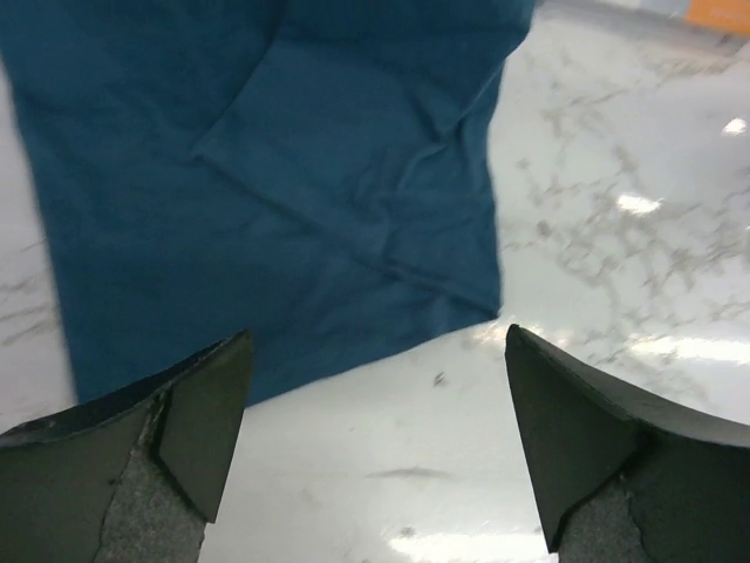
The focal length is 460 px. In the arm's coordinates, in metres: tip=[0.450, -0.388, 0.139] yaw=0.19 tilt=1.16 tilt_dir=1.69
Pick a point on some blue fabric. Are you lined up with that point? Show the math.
Blue fabric: pixel (264, 167)
Where the gripper would land if it went straight down: (345, 372)
Offset right in the image ≈ -0.052 m
Offset up in the image ≈ 0.120 m
Image right, in the arm's axes = (cos(yaw), sin(yaw)) = (cos(0.19), sin(0.19)) = (0.982, 0.189)
Image up, in the arm's axes = (-sin(yaw), cos(yaw)) = (-0.189, 0.982)
Move = offset right × image right + offset up × image up = -0.052 × (0.982, 0.189) + 0.120 × (-0.189, 0.982) = (-0.074, 0.108) m
Goal = tip + move = (0.450, -0.388) + (-0.074, 0.108) = (0.376, -0.280) m
Length of the move = √((-0.074)² + 0.108²) = 0.131 m
Lined up (within 0.02 m)? 0.131 ≥ 0.02, so no
